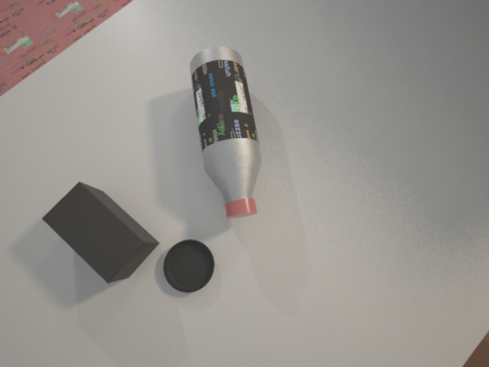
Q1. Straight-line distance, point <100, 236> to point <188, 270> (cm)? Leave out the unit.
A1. 8.8

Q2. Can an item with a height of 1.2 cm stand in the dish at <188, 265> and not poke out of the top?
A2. no

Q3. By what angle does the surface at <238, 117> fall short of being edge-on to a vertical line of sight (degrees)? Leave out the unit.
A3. 66

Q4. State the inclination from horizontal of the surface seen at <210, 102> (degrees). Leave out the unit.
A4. 25

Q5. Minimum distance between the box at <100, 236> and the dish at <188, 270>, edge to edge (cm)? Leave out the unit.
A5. 1.4

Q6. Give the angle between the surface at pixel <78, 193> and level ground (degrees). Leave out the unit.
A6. 0

